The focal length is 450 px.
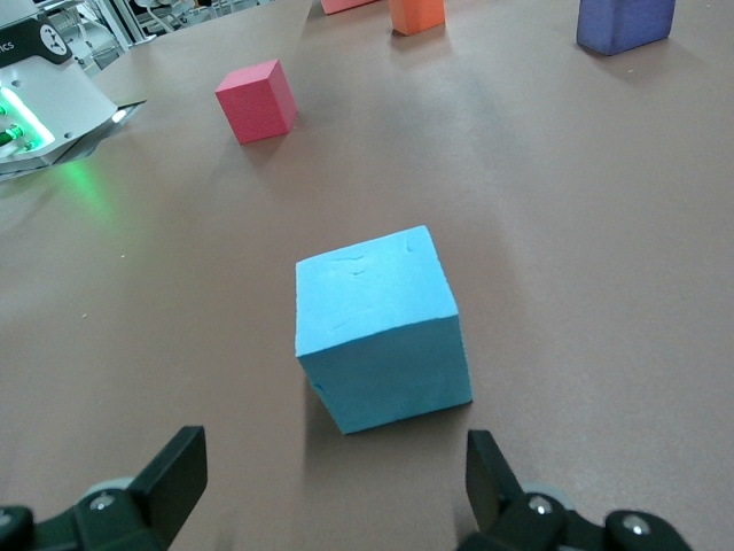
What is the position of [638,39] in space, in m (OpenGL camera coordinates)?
(0.254, 0.225, -0.416)

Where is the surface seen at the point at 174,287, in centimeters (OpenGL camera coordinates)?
(-14.3, -0.8, -32.5)

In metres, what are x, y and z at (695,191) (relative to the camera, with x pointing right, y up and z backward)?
(0.196, 0.052, -0.265)

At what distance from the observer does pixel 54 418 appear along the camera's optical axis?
0.852 feet

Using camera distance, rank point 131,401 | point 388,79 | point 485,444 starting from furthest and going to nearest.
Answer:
1. point 388,79
2. point 131,401
3. point 485,444

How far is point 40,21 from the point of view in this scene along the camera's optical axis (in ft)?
1.85

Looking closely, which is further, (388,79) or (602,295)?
(388,79)

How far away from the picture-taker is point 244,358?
0.26 m

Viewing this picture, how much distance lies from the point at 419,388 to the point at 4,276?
16.49 inches

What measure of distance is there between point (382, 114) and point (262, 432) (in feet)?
1.14

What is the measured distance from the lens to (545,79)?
1.386 feet

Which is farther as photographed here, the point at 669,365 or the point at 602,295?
the point at 602,295

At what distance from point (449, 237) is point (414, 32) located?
46.5 cm

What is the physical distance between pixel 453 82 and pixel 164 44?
897 mm

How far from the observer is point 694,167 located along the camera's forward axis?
28.0 centimetres

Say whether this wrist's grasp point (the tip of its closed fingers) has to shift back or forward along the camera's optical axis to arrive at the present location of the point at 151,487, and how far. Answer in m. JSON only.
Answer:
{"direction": "back", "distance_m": 0.051}

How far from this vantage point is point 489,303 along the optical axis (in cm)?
24.1

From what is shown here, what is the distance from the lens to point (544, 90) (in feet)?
1.34

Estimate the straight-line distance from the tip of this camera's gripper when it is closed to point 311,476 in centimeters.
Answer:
4.5

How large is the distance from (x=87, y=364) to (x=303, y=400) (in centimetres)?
16.2

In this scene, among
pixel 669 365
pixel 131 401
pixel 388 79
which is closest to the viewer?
pixel 669 365

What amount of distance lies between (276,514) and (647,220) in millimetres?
251

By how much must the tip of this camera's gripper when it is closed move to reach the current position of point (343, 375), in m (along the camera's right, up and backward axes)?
(0.000, 0.020, -0.014)

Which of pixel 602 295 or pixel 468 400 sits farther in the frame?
pixel 602 295

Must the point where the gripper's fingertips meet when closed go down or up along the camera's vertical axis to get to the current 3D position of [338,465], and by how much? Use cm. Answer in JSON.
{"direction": "down", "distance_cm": 2.4}

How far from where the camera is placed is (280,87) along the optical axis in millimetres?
478

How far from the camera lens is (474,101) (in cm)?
42.5
